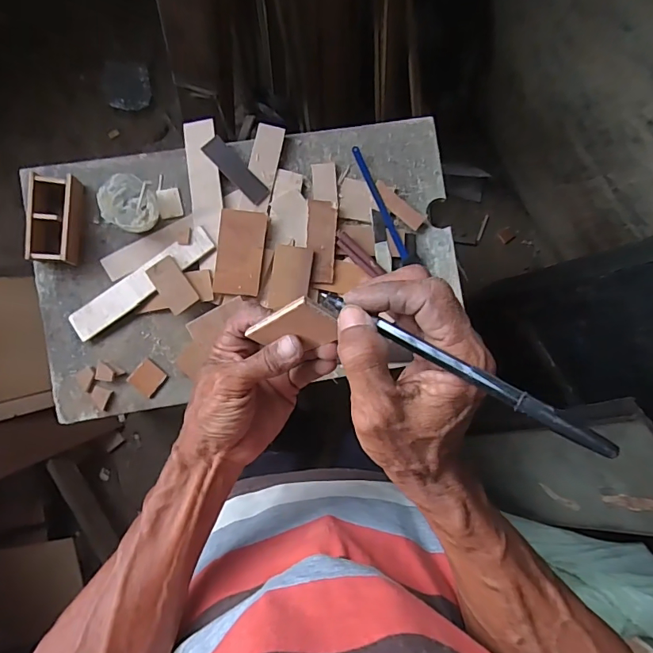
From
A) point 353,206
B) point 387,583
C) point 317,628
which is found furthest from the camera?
point 353,206

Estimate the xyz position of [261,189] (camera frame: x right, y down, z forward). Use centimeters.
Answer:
(-8.8, -18.7, 62.3)

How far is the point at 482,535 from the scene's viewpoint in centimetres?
25.8

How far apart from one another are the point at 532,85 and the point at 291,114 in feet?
1.761

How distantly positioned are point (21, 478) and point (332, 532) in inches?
38.61

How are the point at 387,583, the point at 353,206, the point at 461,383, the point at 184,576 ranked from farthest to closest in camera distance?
the point at 353,206 > the point at 184,576 > the point at 387,583 > the point at 461,383

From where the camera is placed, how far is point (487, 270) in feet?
4.045

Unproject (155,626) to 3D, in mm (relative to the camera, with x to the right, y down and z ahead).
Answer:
(-110, 193, 294)

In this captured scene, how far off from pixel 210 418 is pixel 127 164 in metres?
0.466

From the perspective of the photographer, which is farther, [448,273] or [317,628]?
[448,273]

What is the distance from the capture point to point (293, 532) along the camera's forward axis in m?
0.373

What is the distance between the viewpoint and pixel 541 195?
110.7 cm

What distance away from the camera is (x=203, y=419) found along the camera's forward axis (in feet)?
1.015

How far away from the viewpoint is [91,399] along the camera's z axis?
0.608 metres

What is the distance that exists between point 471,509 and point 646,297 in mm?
523

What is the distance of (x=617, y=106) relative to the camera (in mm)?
787

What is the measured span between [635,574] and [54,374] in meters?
1.029

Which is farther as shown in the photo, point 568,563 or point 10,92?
point 10,92

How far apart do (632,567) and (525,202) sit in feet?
2.756

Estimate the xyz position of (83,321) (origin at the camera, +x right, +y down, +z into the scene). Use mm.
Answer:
(-325, -7, 609)

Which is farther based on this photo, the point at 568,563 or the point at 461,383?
the point at 568,563

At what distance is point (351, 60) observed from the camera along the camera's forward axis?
96.7 cm

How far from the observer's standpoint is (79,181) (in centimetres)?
61.3
